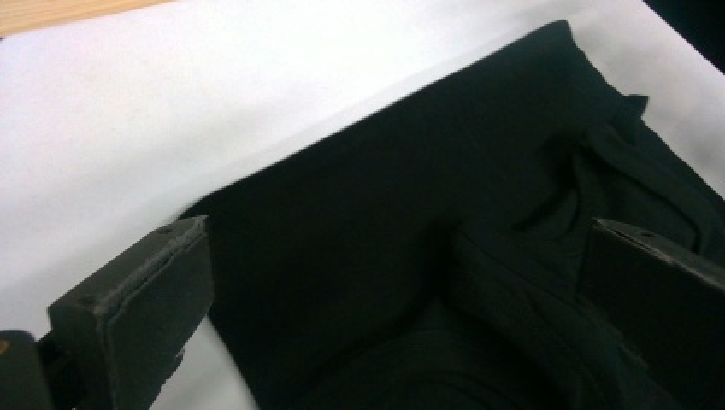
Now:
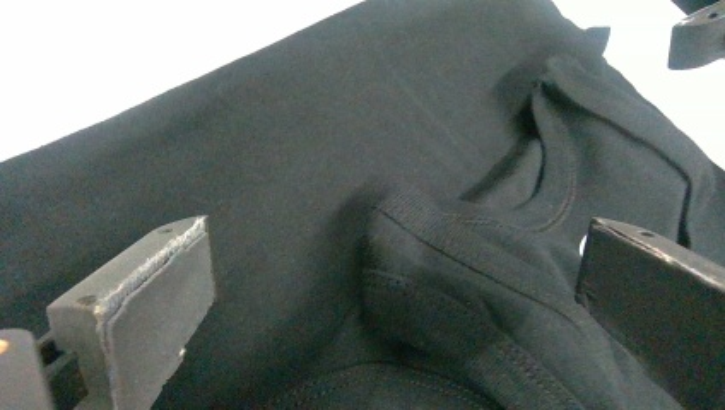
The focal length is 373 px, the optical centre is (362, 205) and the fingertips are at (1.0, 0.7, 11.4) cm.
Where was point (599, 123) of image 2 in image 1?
[625, 179]
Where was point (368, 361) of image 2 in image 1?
[445, 328]
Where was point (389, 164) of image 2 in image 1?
[462, 199]
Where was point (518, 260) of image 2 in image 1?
[552, 273]
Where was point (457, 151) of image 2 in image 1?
[511, 192]
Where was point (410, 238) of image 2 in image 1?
[478, 251]
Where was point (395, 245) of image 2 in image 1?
[469, 253]
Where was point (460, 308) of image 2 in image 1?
[512, 298]
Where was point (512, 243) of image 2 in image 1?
[549, 262]
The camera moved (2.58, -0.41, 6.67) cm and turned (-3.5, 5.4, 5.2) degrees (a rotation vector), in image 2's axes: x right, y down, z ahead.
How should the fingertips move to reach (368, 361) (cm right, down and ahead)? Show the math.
In image 1: (445, 328)
Lens distortion: small
Without the rotation = (445, 328) rotated by (3.5, -5.4, -5.2) degrees = (417, 295)
Shift in y = 295 - 361 = -66 px
Pixels from centre = 295 - 205 = 90 px
Depth = (focal length × move down - pixels from centre × move ahead) / shift = (373 × (-0.41) - 90 × 6.67) / (-66) = (-152.93 - 600.3) / (-66) = -753.23 / (-66) = 11.4 cm
Right of the camera = (x - centre x) × depth / focal length = (368 - 362) × 11.4 / 373 = 0.2 cm
Down from the camera = (y - centre y) × depth / focal length = (361 - 205) × 11.4 / 373 = 4.8 cm
From the fingertips = (right, down, depth) - fingertips = (0.2, 4.8, 11.4) - (1.0, 0.7, 11.4) = (-0.8, 4.1, 0.0) cm
Is that point where the fingertips would close? no
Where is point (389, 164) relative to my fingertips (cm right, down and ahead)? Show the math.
In image 1: (462, 199)
Lens distortion: small
Without the rotation = (462, 199) rotated by (3.5, -5.4, -5.2) degrees = (424, 169)
Shift in x = 424 - 389 = 35 px
Pixels from centre = 424 - 362 = 62 px
Depth = (focal length × move right - pixels from centre × move ahead) / shift = (373 × 2.58 - 62 × 6.67) / 35 = (962.34 - 413.54) / 35 = 548.8 / 35 = 15.7 cm
Right of the camera = (x - centre x) × depth / focal length = (389 - 362) × 15.7 / 373 = 1.1 cm
Down from the camera = (y - centre y) × depth / focal length = (164 - 205) × 15.7 / 373 = -1.7 cm
From the fingertips = (right, down, depth) - fingertips = (1.1, -1.7, 15.7) - (1.0, 0.7, 11.4) = (0.1, -2.4, 4.3) cm
Is that point where the fingertips would close? no
